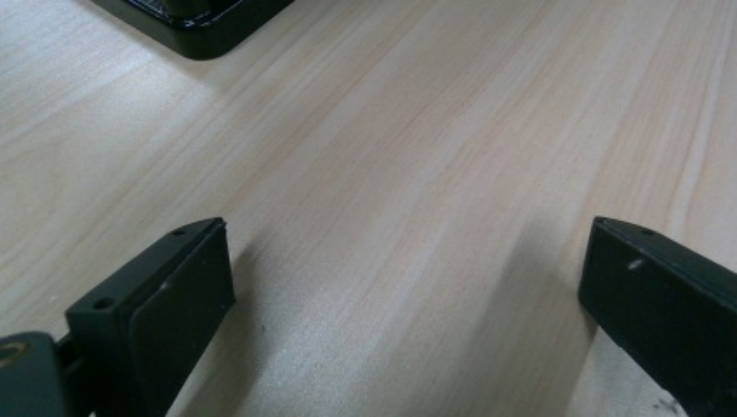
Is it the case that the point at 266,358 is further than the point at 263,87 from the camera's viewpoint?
No

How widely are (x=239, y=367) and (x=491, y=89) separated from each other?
11.7cm

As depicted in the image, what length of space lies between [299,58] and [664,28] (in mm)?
144

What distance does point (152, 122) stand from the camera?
12.4cm

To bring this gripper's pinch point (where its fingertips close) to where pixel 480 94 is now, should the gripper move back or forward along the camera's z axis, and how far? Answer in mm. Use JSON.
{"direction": "forward", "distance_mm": 18}

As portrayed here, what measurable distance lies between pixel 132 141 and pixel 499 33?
0.14m

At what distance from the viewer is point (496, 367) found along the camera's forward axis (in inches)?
3.60

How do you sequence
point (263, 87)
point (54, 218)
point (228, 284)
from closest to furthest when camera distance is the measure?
point (228, 284) → point (54, 218) → point (263, 87)

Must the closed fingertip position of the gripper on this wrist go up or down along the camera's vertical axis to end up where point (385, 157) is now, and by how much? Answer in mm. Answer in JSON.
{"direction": "up", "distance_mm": 24}

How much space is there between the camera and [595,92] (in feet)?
0.43

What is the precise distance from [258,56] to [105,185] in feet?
0.22

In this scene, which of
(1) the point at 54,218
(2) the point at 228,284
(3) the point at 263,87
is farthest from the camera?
(3) the point at 263,87

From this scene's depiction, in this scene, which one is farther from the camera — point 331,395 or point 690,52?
point 690,52

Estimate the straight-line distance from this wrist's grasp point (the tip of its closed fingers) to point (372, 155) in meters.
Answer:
0.03

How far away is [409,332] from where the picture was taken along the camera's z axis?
95mm

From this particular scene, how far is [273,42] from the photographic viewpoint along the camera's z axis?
0.464ft

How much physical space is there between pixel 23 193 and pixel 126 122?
35 millimetres

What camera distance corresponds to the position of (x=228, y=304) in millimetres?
92

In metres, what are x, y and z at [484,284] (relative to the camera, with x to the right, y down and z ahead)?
(0.031, 0.020, 0.101)

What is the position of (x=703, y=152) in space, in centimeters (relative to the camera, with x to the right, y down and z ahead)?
(10.8, -1.8, 12.1)

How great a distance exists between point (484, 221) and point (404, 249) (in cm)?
2.5

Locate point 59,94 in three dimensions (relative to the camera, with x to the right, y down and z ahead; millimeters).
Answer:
(-106, -39, 128)

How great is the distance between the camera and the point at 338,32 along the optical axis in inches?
5.69

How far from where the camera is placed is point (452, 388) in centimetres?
8.9

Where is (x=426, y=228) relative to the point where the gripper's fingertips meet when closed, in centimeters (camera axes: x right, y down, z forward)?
(0.7, -0.2, -0.6)

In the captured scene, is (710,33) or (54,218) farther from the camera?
(710,33)

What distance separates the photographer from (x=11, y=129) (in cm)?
12.1
